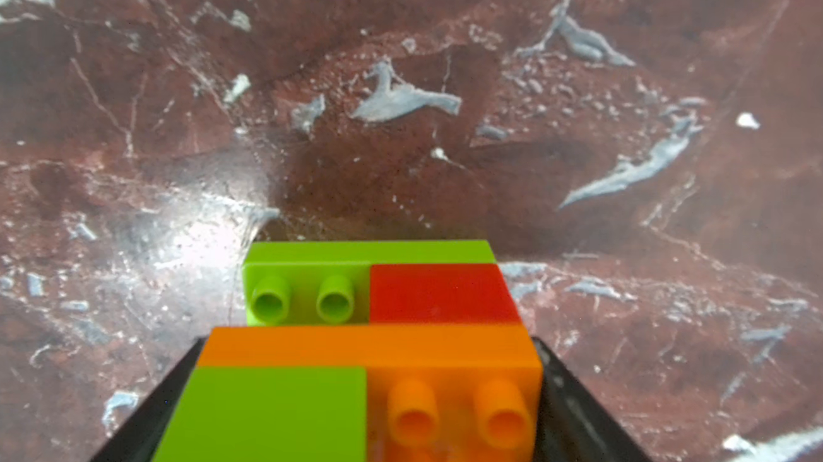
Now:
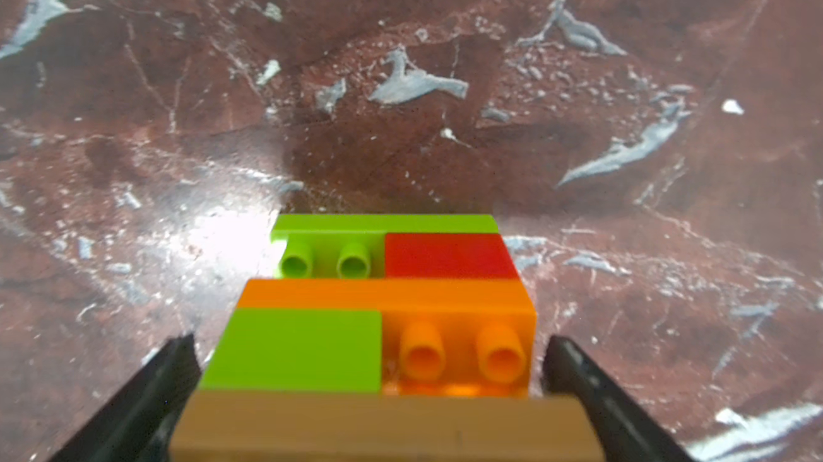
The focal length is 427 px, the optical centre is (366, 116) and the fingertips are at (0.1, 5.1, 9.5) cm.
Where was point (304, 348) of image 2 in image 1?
[276, 428]
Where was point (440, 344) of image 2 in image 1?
[434, 406]
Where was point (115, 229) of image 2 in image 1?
[69, 263]
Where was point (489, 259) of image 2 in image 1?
[487, 296]
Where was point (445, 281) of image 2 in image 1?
[440, 329]
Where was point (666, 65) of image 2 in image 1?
[678, 77]
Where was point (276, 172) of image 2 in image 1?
[248, 198]
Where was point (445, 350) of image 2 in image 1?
[439, 413]
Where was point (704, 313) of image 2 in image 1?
[713, 338]
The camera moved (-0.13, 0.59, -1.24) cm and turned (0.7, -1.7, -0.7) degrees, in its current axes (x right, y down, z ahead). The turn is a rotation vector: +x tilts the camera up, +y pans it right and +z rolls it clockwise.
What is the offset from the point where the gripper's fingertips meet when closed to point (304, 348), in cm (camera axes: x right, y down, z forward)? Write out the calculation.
Match in image 1: (276, 428)
Lens distortion: small
Without the rotation = (276, 428) rotated by (-0.7, 1.7, 0.7) degrees = (285, 433)
Shift in y = 433 − 348 = 85 px
Pixels from centre = 433 − 116 = 317 px
Depth = (focal length × move down − pixels from centre × move ahead) / shift = (427 × 0.59 − 317 × (-1.24)) / 85 = (251.93 − (-393.08)) / 85 = 645.01 / 85 = 7.6 cm
Right of the camera ≈ -1.1 cm
Down from the camera ≈ 3.9 cm
Offset = (right, down, depth) − fingertips = (-1.1, 3.9, 7.6) − (0.1, 5.1, 9.5) = (-1.2, -1.2, -1.9) cm
Would closing now pinch that exact spot? no
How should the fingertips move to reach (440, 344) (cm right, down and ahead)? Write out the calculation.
Match in image 1: (434, 406)
Lens distortion: small
Without the rotation = (434, 406) rotated by (-0.7, 1.7, 0.7) degrees = (444, 416)
Shift in y = 416 − 344 = 72 px
Pixels from centre = 416 − 116 = 300 px
Depth = (focal length × move down − pixels from centre × move ahead) / shift = (427 × 0.59 − 300 × (-1.24)) / 72 = (251.93 − (-372)) / 72 = 623.93 / 72 = 8.7 cm
Right of the camera ≈ 1.5 cm
Down from the camera ≈ 4.3 cm
Offset = (right, down, depth) − fingertips = (1.5, 4.3, 8.7) − (0.1, 5.1, 9.5) = (1.4, -0.8, -0.8) cm
Would closing now pinch that exact spot? maybe
